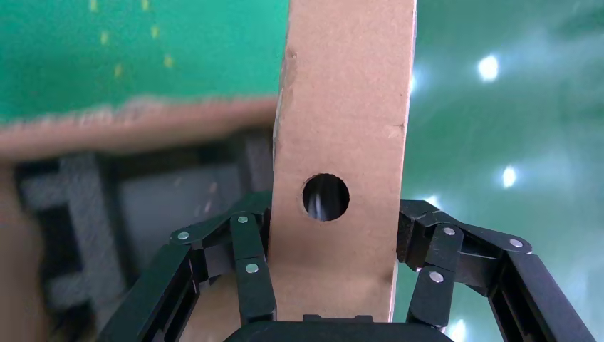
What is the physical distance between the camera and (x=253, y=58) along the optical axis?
0.583 metres

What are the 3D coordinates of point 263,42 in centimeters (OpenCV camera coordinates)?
(-7.7, -25.2, 59.1)

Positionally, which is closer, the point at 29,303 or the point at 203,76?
the point at 29,303

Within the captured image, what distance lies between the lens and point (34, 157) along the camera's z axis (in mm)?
385

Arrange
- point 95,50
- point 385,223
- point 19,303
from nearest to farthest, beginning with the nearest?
point 385,223
point 19,303
point 95,50

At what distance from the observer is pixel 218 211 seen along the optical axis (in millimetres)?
578

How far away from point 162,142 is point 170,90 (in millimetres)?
108

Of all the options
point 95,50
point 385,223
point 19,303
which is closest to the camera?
point 385,223

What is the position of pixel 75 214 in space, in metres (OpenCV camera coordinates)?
(-0.302, 0.053, 0.408)

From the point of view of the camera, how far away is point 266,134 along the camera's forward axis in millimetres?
523

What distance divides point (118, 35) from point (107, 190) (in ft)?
0.832

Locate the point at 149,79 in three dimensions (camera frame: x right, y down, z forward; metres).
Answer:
(-0.260, -0.159, 0.518)

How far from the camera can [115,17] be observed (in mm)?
500

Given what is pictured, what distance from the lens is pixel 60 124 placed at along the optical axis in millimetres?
291

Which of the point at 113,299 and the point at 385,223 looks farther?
the point at 113,299

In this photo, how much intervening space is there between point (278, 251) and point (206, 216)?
1.579 ft

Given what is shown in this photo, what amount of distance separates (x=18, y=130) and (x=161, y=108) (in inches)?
4.84

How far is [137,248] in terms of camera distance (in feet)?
1.733

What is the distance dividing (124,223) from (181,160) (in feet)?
0.460

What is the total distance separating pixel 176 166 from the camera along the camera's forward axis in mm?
554

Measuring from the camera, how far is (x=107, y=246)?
422mm

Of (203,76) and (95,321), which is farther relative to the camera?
(203,76)

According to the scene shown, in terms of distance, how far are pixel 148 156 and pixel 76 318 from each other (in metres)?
0.259
